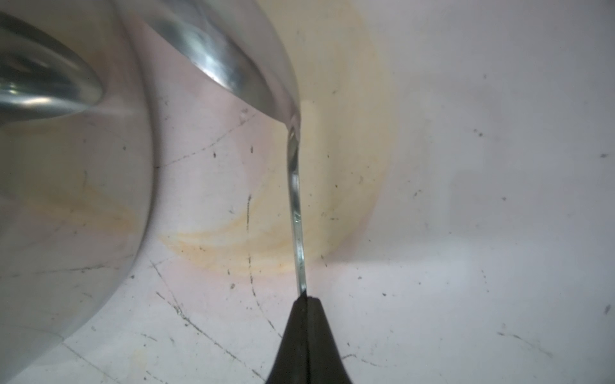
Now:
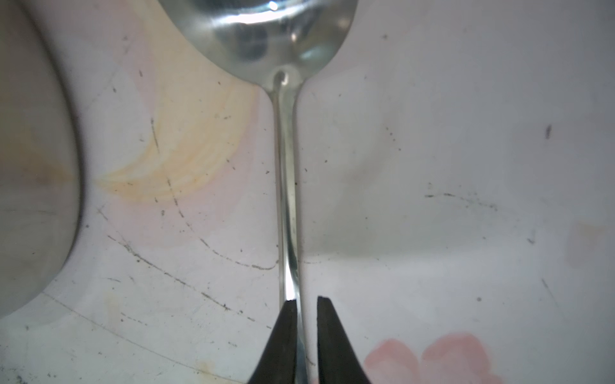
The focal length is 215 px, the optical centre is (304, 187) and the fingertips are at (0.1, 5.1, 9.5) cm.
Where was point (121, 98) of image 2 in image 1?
[219, 165]
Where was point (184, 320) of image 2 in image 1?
out of view
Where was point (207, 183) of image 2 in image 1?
[293, 271]
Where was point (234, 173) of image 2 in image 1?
[327, 270]
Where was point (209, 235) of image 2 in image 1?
[278, 318]
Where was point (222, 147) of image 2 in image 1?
[319, 243]
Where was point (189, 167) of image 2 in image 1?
[277, 252]
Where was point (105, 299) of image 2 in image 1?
[131, 354]
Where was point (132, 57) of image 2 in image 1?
[247, 131]
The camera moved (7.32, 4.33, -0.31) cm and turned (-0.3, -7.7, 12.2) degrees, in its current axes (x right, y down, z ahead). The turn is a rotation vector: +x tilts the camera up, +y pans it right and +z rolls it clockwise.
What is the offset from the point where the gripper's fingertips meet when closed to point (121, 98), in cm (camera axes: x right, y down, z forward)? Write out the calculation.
In image 1: (219, 165)
Lens distortion: small
With the camera's turn undone = (219, 165) rotated by (0.3, 7.7, -12.2) degrees = (248, 180)
Parallax in x = 248 - 121 = 127 px
Pixels from centre = 248 - 304 = -56 px
Depth = (focal length · move right - pixels from centre · move ahead) / parallax = (215 · 7.32 - (-56) · (-0.31)) / 127 = (1573.8 - 17.36) / 127 = 1556.44 / 127 = 12.3 cm
Right of the camera ≈ -10.5 cm
Down from the camera ≈ -4.7 cm
From the fingertips = (right, down, depth) - fingertips = (-10.5, -4.7, 12.3) - (0.1, 5.1, 9.5) = (-10.6, -9.8, 2.8) cm
Between the fingers? no
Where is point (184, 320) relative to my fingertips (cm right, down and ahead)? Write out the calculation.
In image 1: out of view, so can't triangulate
Estimated depth ≈ 14.3 cm
Right of the camera ≈ -8.0 cm
Down from the camera ≈ 8.3 cm
From the fingertips = (right, down, depth) - fingertips = (-8.0, 8.3, 14.3) - (0.1, 5.1, 9.5) = (-8.1, 3.2, 4.8) cm
Between the fingers? no
